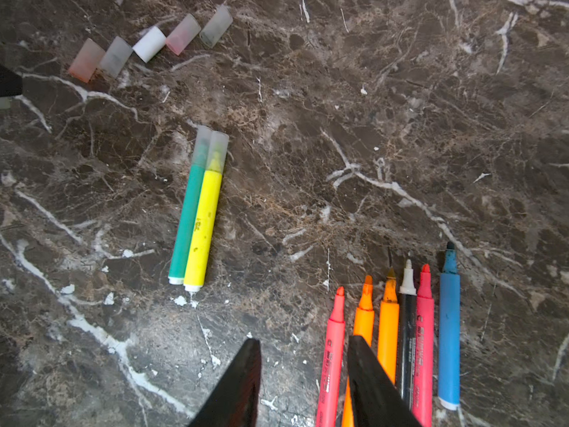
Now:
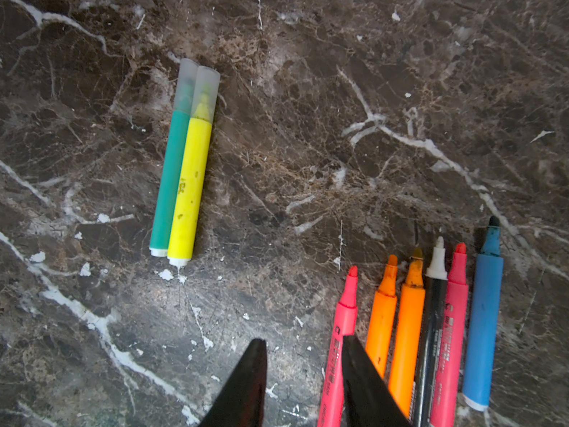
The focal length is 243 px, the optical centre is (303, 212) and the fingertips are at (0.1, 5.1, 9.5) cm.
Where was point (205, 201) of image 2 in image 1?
[215, 236]
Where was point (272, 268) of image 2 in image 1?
[271, 291]
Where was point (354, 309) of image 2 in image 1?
[342, 324]
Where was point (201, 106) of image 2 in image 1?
[214, 161]
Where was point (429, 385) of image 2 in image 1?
[408, 388]
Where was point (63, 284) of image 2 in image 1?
[88, 313]
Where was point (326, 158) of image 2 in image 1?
[314, 199]
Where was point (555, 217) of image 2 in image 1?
[499, 240]
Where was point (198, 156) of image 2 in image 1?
[211, 200]
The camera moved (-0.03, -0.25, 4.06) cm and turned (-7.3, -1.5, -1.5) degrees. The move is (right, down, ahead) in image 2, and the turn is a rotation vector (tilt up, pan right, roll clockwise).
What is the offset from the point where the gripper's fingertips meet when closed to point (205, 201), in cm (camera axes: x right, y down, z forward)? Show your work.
Same point in image 1: (215, 236)
Lens distortion: small
Corrected for the turn = (215, 236) rotated by (7.3, 1.5, 1.5) degrees = (222, 203)
Shift in x = 222 − 205 = 17 px
Pixels from centre = 222 − 303 = -81 px
Depth = (focal length × move right − pixels from centre × move ahead) / shift = (243 × (-0.03) − (-81) × 4.06) / 17 = (-7.29 − (-328.86)) / 17 = 321.57 / 17 = 18.9 cm
Right of the camera = (x − centre x) × depth / focal length = (205 − 303) × 18.9 / 243 = -7.6 cm
Down from the camera = (y − centre y) × depth / focal length = (201 − 212) × 18.9 / 243 = -0.9 cm
Offset = (right, down, depth) − fingertips = (-7.6, -0.9, 18.9) − (0.1, 5.1, 9.5) = (-7.7, -6.0, 9.4) cm
Between the fingers? no
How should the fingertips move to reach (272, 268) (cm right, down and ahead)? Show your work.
Same point in image 1: (271, 291)
Lens distortion: small, but non-square pixels can throw off triangulation
Estimated depth ≈ 18.2 cm
Right of the camera ≈ -2.3 cm
Down from the camera ≈ 3.8 cm
Offset = (right, down, depth) − fingertips = (-2.3, 3.8, 18.2) − (0.1, 5.1, 9.5) = (-2.4, -1.3, 8.7) cm
Between the fingers? no
